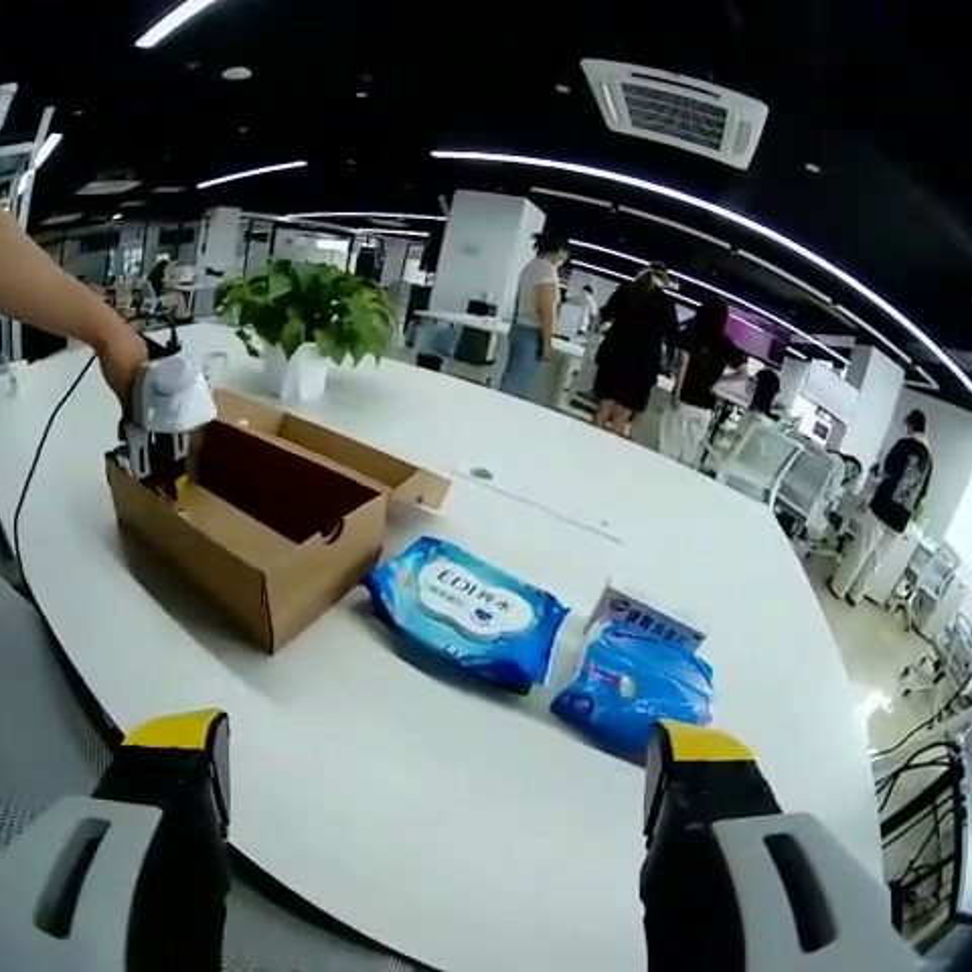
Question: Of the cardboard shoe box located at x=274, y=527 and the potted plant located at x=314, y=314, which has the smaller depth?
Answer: cardboard shoe box

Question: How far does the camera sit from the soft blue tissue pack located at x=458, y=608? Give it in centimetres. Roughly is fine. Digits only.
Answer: 37

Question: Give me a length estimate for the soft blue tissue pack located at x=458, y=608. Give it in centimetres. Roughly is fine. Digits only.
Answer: 17

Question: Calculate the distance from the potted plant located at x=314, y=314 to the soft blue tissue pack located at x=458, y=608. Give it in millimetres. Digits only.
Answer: 646

